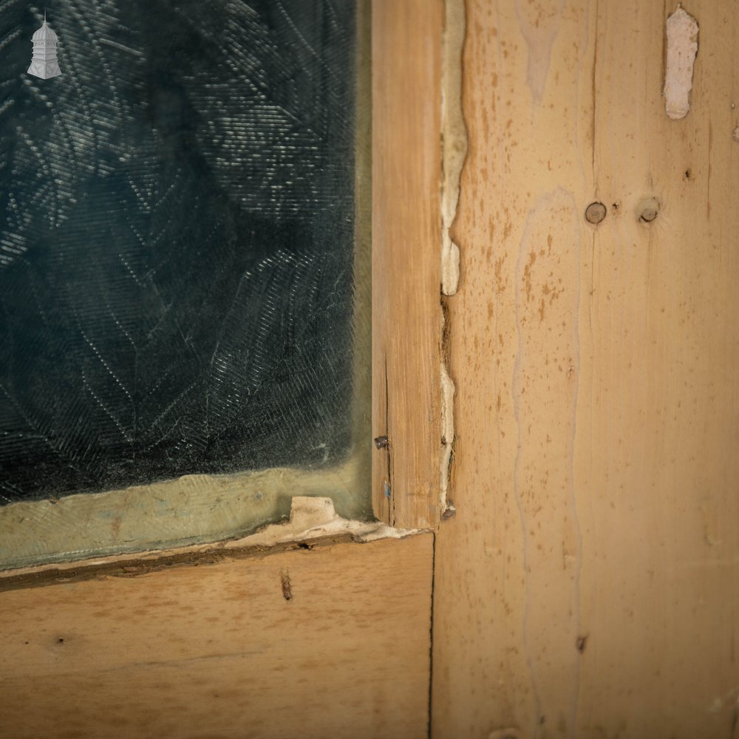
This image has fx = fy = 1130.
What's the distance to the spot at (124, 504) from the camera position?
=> It's roughly 0.285 m from the lens.
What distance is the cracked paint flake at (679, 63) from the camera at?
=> Close to 0.281 m.
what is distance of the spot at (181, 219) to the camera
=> Estimated at 0.276 m.
